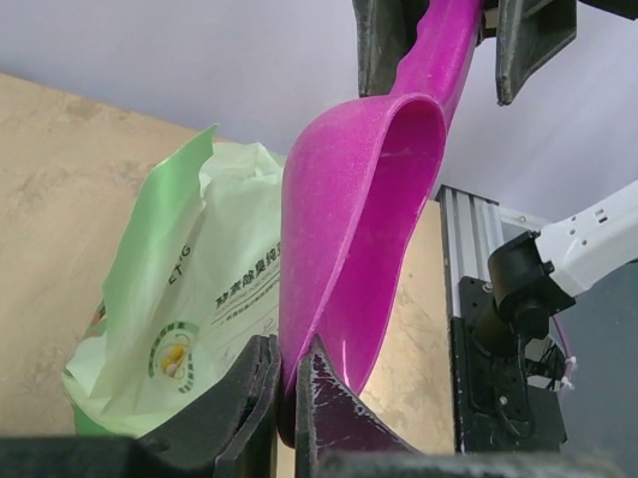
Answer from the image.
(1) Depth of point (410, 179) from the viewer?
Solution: 18.3 cm
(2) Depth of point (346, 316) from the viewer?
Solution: 17.4 cm
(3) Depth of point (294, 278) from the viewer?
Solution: 13.4 cm
